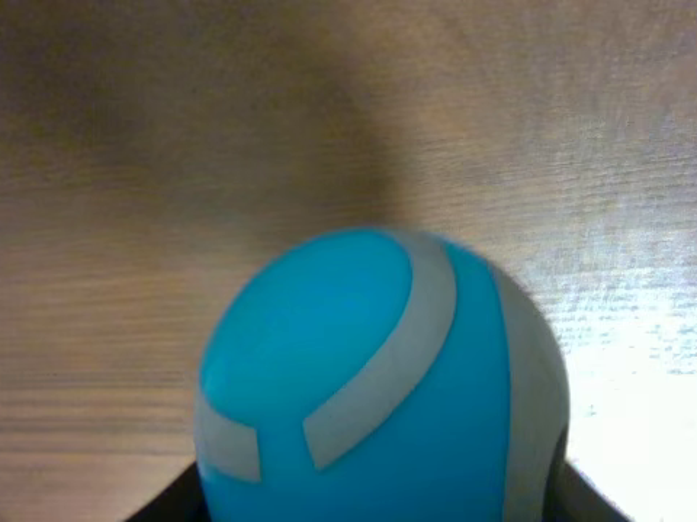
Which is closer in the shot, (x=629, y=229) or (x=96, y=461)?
(x=629, y=229)

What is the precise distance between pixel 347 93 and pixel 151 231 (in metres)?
0.068

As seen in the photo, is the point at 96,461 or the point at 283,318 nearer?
the point at 283,318

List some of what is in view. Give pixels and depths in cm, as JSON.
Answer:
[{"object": "blue ball", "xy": [385, 379], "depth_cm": 6.9}]

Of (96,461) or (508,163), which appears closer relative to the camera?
(508,163)

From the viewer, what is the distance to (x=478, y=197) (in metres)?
0.119

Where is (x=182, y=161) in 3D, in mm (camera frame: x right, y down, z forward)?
(-44, -27, 127)

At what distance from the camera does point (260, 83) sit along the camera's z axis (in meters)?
0.117

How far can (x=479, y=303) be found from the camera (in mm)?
74

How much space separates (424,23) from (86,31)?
0.275 feet

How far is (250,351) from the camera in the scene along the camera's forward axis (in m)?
0.074

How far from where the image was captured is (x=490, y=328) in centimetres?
7.2

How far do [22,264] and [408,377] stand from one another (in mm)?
135

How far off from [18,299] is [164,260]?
0.054 m

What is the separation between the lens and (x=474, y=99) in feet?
0.363

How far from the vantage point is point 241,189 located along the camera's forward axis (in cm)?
12.7

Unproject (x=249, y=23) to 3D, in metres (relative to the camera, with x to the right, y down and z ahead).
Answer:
(-0.024, -0.057, 0.112)

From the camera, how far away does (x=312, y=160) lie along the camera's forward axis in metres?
0.122
